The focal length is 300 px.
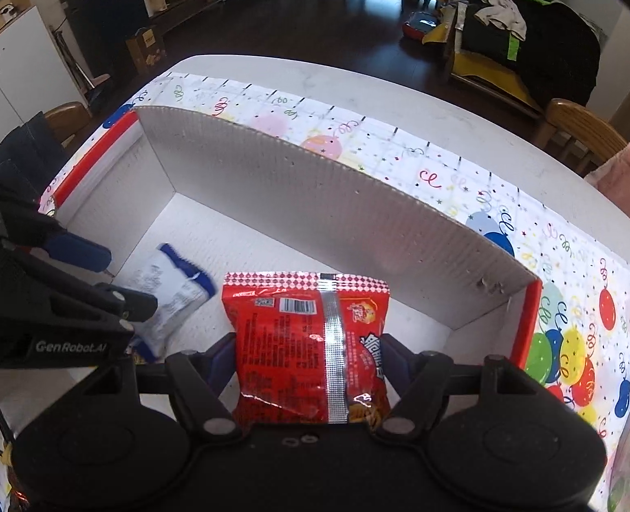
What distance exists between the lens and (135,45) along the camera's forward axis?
140.6cm

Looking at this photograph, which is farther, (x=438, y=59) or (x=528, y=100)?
(x=438, y=59)

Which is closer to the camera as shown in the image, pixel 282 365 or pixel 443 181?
pixel 282 365

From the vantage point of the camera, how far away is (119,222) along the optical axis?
212 millimetres

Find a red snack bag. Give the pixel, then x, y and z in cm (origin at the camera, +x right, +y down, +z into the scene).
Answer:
(309,341), at (-0.3, 3.8, 13.2)

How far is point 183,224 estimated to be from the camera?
252 mm

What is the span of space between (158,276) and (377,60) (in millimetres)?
1969

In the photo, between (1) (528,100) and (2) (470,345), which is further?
(1) (528,100)

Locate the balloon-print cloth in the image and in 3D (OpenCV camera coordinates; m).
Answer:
(561, 276), at (0.254, 0.018, 0.235)

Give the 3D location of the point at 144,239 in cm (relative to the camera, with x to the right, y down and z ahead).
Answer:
(-15.5, -1.7, 24.6)

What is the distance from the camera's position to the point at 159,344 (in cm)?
19.1

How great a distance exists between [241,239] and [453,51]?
1.719 metres

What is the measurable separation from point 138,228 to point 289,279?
0.567 feet

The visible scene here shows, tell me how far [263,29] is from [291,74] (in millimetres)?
2161

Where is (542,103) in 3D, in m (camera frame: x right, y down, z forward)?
(1.256, -0.859, 1.162)

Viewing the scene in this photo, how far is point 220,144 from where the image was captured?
0.175 m

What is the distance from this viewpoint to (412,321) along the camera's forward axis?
21.8cm

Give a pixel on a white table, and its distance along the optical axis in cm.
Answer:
(317, 80), 34.6 cm

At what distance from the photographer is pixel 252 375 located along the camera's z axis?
0.124 m

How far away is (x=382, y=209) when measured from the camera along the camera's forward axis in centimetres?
15.2
